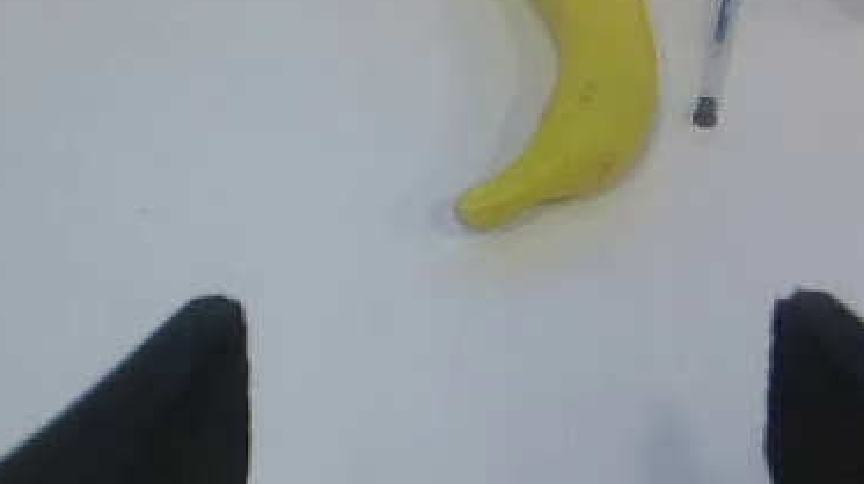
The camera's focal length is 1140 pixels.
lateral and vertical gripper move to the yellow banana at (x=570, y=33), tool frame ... 2.6 cm right; 6.0 cm down.
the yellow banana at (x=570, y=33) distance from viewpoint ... 41.0 cm.
